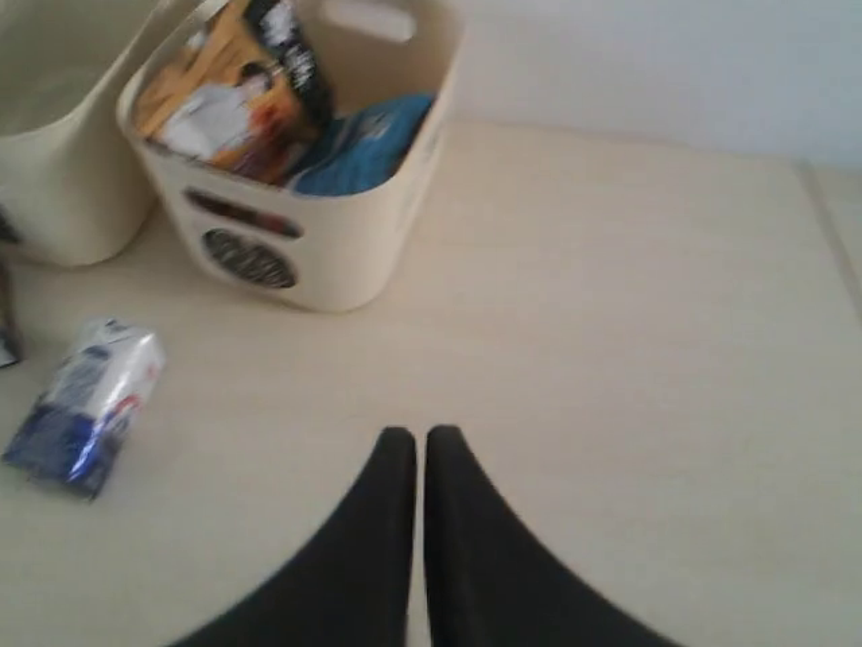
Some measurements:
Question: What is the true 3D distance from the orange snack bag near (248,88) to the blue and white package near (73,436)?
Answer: about 9.2 inches

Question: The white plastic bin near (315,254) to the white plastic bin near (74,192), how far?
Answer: about 6.3 inches

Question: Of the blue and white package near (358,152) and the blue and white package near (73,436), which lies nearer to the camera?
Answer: the blue and white package near (73,436)

